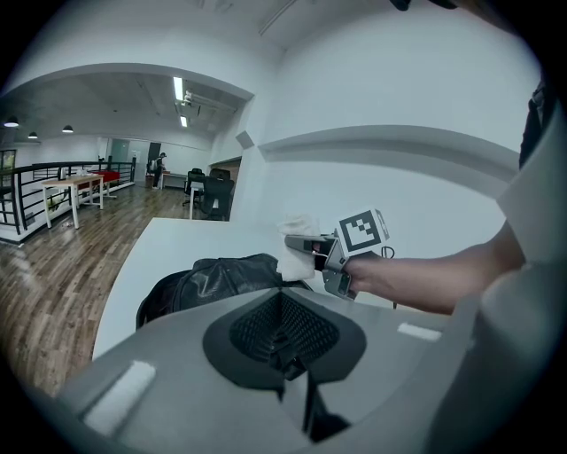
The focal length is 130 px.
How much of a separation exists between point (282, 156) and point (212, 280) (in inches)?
52.74

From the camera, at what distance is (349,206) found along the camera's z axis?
758 mm

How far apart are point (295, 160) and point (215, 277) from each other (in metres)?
1.15

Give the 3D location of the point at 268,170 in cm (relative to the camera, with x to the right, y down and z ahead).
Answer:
(-11.7, -63.2, 150.2)

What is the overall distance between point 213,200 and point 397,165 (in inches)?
93.09

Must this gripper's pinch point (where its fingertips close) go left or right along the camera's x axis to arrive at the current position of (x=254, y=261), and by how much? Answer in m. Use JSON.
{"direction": "left", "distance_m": 0.079}

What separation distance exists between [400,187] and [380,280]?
2.093 feet

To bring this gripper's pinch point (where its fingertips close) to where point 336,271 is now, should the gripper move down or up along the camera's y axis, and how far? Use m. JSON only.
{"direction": "down", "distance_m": 0.027}

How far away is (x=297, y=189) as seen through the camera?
3.678ft

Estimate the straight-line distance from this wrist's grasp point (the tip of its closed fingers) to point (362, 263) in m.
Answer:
0.15

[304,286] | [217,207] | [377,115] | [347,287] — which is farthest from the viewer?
[217,207]

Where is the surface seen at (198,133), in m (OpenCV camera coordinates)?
(-3.263, -3.686, 4.304)

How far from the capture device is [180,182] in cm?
469.7

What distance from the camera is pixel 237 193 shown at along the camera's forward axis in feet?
5.75

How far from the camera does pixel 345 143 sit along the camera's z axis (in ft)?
2.49

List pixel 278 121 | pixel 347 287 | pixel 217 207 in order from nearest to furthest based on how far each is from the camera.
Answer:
pixel 347 287
pixel 278 121
pixel 217 207

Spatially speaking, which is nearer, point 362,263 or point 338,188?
point 362,263

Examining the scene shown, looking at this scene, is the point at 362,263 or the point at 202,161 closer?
the point at 362,263

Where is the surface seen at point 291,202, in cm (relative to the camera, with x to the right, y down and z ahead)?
(11.6, -19.4, 117.0)

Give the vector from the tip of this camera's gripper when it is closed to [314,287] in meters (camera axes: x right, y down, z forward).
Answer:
(0.122, 0.181, 0.349)

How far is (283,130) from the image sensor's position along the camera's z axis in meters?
1.05

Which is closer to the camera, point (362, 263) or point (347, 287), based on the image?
point (362, 263)

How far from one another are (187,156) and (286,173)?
5.47 metres

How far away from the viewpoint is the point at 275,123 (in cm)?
114.6

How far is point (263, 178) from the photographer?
1.58 meters

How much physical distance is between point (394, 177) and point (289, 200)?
2.717ft

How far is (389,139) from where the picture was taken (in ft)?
1.73
